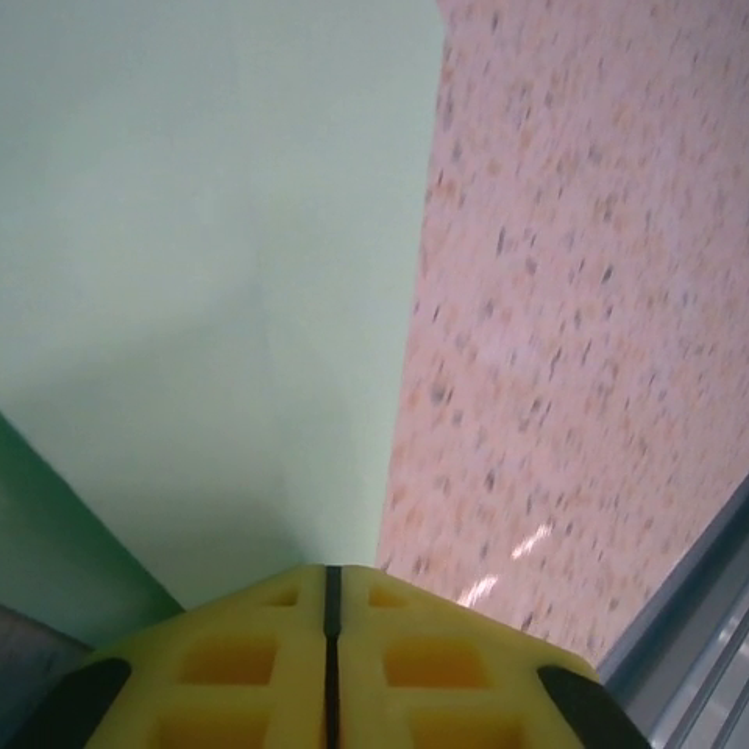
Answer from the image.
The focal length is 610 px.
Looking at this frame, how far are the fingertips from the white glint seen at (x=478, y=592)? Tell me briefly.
About 1.7 inches from the white glint seen at (x=478, y=592).
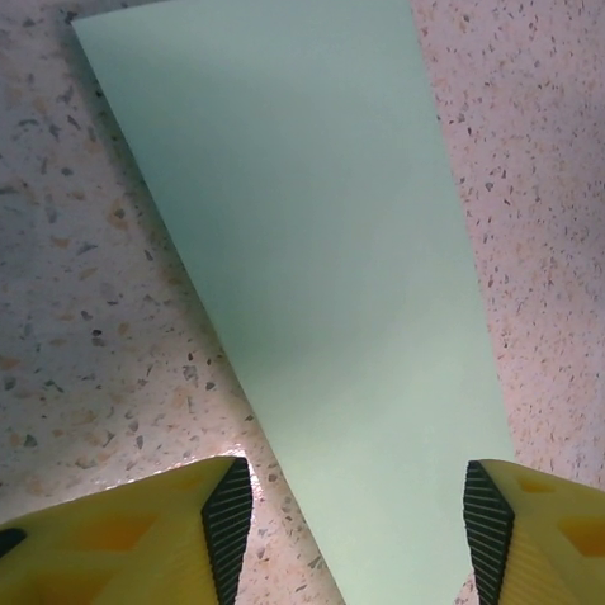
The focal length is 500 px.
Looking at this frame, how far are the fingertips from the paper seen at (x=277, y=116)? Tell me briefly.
About 3.4 inches from the paper seen at (x=277, y=116).
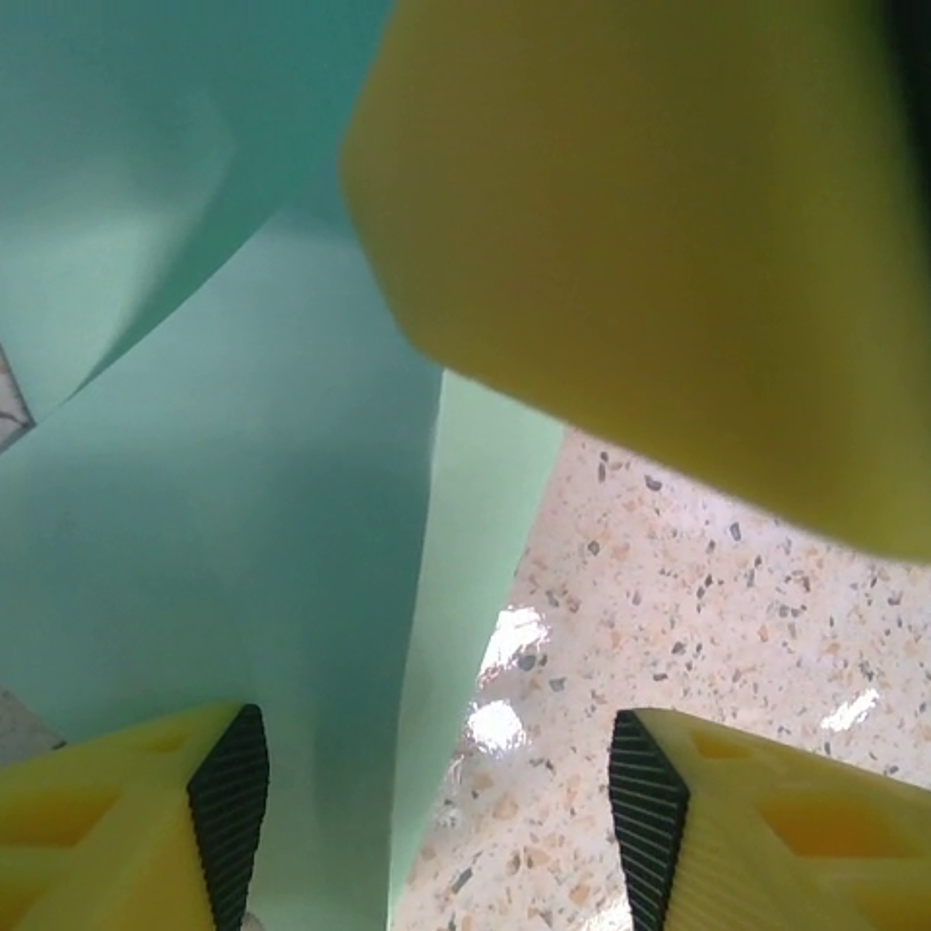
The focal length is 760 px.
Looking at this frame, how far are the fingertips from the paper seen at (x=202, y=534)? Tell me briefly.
About 1.6 inches from the paper seen at (x=202, y=534).
